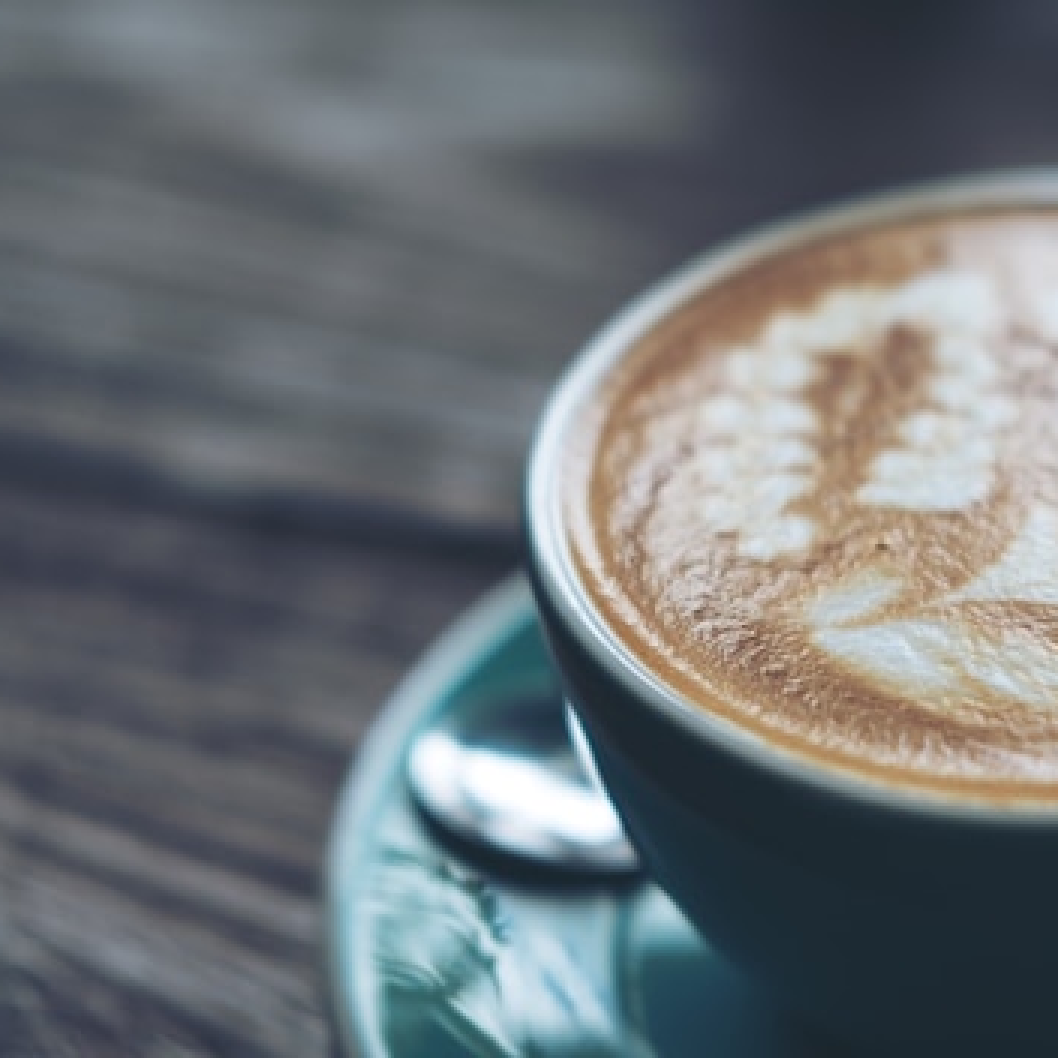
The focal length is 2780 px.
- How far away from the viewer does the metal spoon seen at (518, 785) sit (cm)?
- 28.1 cm.
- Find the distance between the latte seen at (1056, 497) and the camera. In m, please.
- Looks like 0.253 m.
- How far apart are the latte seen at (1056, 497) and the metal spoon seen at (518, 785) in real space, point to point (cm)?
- I'd say 6.6 cm.
